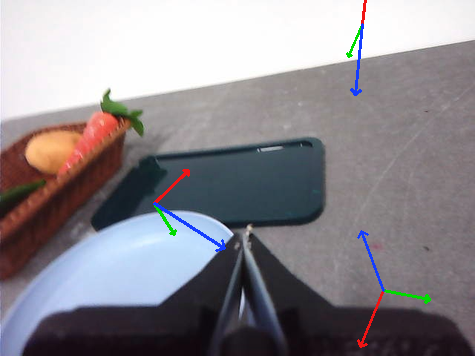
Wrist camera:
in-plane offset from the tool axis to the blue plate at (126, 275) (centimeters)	left: 11, down: 13
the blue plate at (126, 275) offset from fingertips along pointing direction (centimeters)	15
